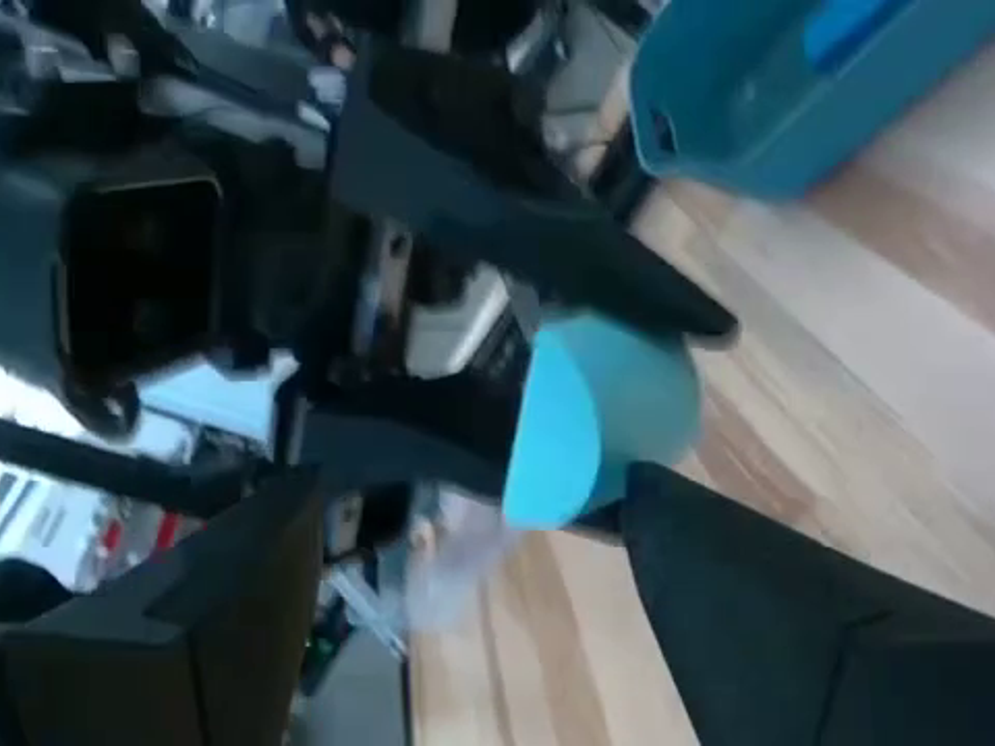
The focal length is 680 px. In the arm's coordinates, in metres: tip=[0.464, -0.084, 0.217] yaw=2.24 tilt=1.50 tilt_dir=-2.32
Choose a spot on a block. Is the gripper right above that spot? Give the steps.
Block: at (598, 421)
Spot straight below the gripper: (559, 526)
Error right in the picture: about 0.019 m
Error up in the picture: about 0.004 m
Picture right, in the arm's axes = (cos(yaw), sin(yaw)) = (cos(2.24), sin(2.24)) = (-0.620, 0.784)
Picture up, in the arm's axes = (-sin(yaw), cos(yaw)) = (-0.784, -0.620)
Move = error right * picture right + error up * picture up = 0.019 * (-0.620, 0.784) + 0.004 * (-0.784, -0.620) = (-0.015, 0.012) m
Target = tip + move = (0.464, -0.084) + (-0.015, 0.012) = (0.449, -0.072) m
Length of the move = sqrt((-0.015)^2 + 0.012^2) = 0.019 m
Lined up (within 0.02 m)? 0.019 < 0.02, so yes
